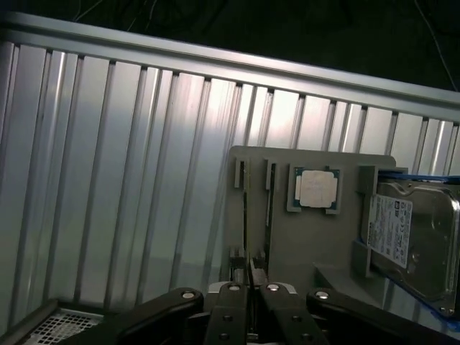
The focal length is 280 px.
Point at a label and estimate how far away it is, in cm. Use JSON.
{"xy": [390, 213], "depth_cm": 28.5}
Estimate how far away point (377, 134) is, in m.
0.355
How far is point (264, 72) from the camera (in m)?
0.351
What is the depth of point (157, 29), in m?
1.114
